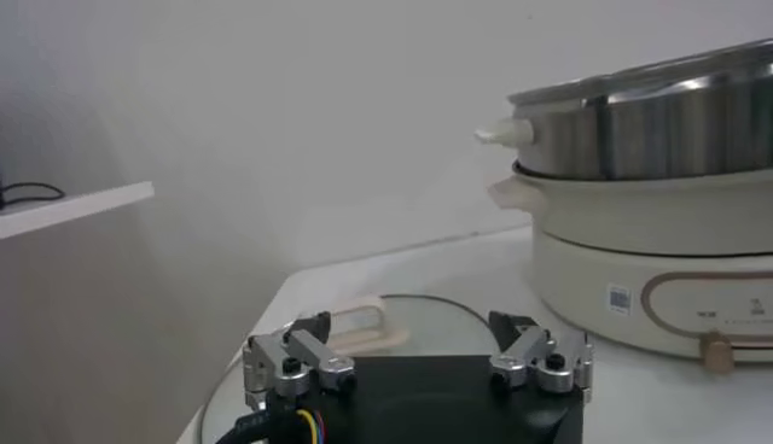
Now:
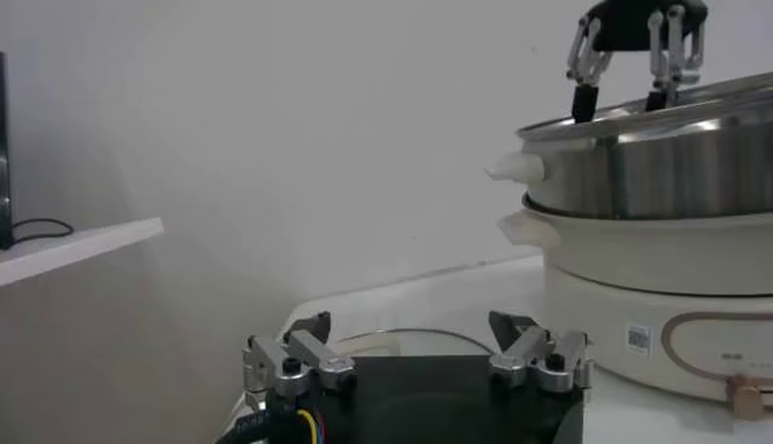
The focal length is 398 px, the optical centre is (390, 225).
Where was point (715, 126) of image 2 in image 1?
[704, 84]
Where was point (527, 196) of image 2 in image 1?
[517, 162]
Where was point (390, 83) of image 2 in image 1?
[385, 49]
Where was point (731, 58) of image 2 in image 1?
[732, 29]
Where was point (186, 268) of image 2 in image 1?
[179, 235]
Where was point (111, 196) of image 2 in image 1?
[102, 161]
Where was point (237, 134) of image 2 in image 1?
[229, 99]
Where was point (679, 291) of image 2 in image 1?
[661, 252]
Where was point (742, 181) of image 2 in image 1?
[726, 141]
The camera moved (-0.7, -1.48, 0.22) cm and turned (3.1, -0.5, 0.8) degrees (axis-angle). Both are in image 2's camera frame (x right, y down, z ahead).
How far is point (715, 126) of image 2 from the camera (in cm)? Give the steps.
Match in image 1: (704, 84)
Lens distortion: small
With the camera's turn undone = (704, 84) rotated by (-3.1, 0.5, -0.8) degrees = (702, 103)
Shift in y = 103 - 126 = -23 px
Pixels from centre = 103 - 225 = -122 px
Depth = (focal length * move down - pixels from centre * move ahead) / shift = (398 * (-1.48) - (-122) * 0.22) / (-23) = (-589.04 - (-26.84)) / (-23) = -562.2 / (-23) = 24.4 cm
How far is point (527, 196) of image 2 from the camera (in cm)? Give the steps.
Match in image 1: (517, 162)
Lens distortion: small
With the camera's turn undone = (517, 162) rotated by (-3.1, 0.5, -0.8) degrees = (519, 182)
Shift in y = 182 - 196 = -14 px
Pixels from centre = 182 - 225 = -43 px
Depth = (focal length * move down - pixels from centre * move ahead) / shift = (398 * (-1.48) - (-43) * 0.22) / (-14) = (-589.04 - (-9.46)) / (-14) = -579.58 / (-14) = 41.4 cm
